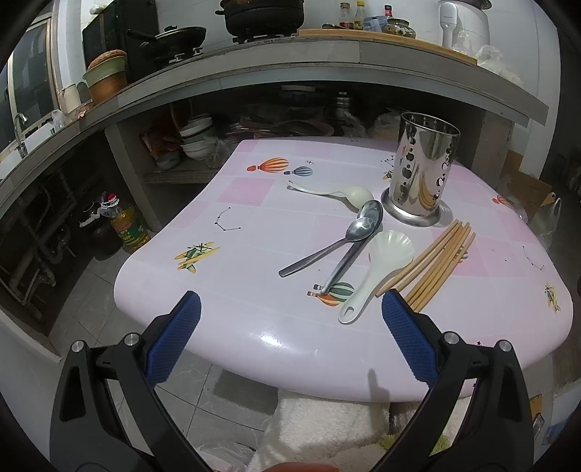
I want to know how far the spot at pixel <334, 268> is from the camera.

0.288m

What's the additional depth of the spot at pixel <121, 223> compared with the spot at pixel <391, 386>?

0.722m

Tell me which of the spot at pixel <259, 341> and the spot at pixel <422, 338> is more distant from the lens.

The spot at pixel <259, 341>

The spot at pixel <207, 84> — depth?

0.511m

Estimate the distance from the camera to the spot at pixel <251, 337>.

0.218m

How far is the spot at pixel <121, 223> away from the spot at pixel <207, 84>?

0.819m

